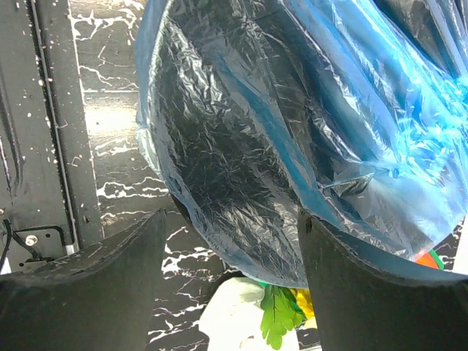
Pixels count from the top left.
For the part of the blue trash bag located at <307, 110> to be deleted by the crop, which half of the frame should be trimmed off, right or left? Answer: right
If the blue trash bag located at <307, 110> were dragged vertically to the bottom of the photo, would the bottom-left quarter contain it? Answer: no
